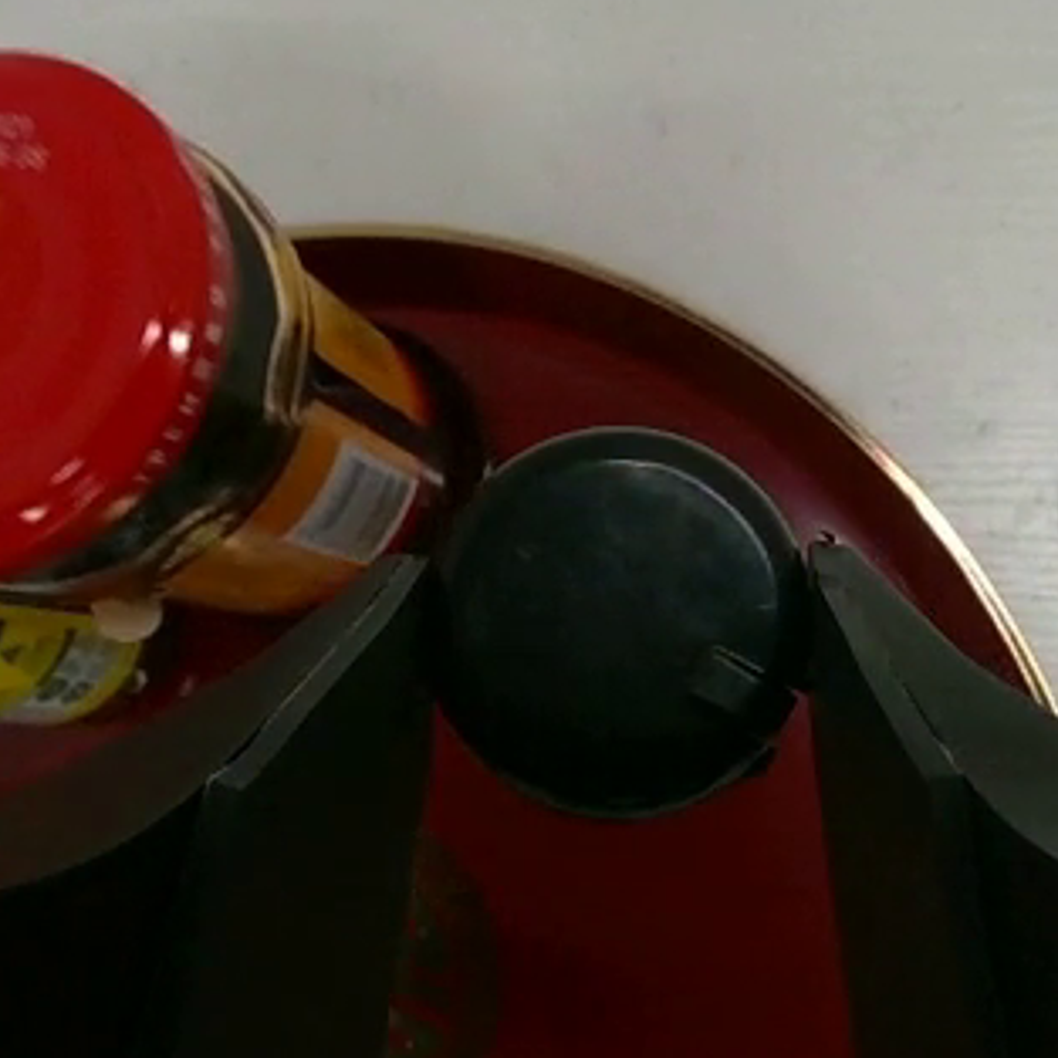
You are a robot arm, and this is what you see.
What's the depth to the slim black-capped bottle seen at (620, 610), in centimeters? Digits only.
13.9
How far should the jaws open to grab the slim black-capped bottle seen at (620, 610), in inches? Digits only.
1.6
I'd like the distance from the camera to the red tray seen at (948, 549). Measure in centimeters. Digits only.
24.2
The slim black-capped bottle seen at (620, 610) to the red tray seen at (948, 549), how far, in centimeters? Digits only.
11.8
